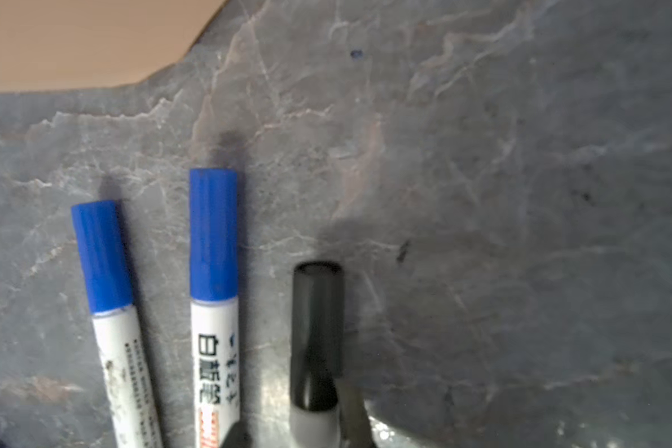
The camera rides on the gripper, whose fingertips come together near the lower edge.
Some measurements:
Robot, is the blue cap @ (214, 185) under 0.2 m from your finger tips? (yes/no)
Yes.
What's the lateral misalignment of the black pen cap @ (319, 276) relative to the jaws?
Right: 0.006 m.
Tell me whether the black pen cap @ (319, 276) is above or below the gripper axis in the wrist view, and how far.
Up: 0.035 m.
